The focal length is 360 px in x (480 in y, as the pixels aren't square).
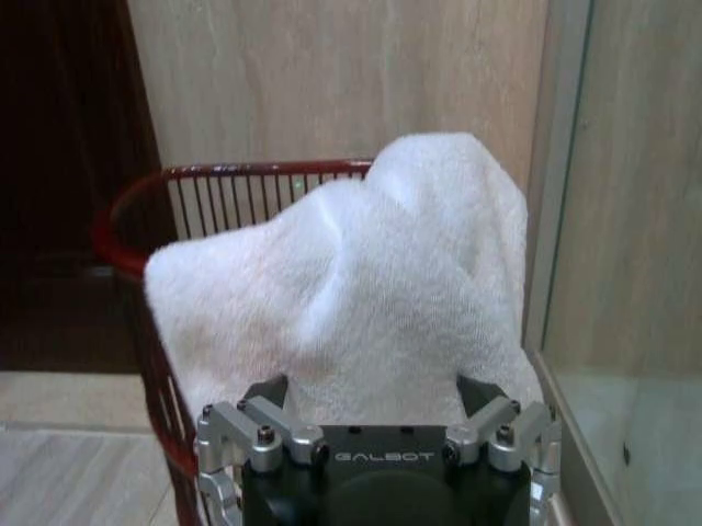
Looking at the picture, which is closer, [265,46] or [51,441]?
[265,46]

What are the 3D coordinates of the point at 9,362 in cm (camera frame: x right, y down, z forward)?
(-79.0, 16.2, 80.6)

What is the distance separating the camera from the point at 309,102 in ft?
1.383

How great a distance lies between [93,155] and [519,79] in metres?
0.674

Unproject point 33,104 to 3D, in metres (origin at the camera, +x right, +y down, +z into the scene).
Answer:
(-0.542, -0.206, 0.595)

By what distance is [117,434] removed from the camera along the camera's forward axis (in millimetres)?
688

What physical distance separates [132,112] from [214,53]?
14.2cm

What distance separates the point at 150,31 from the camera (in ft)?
1.395

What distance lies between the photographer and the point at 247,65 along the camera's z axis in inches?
16.52

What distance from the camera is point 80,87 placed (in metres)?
0.573

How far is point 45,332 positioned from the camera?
760 millimetres

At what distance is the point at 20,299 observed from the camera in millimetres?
749

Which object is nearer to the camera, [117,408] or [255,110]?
[255,110]

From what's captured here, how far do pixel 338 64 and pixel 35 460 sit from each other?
0.766m

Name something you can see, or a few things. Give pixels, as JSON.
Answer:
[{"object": "towel", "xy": [362, 285]}]

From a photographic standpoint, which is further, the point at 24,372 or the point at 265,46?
the point at 24,372

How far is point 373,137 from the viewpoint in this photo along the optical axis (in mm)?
423

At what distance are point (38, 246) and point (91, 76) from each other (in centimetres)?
31.5
